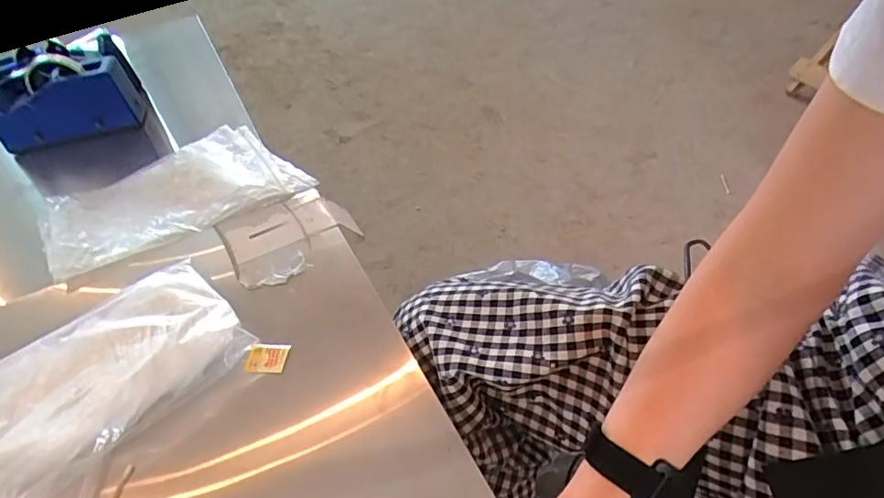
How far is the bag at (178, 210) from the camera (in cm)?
68.0
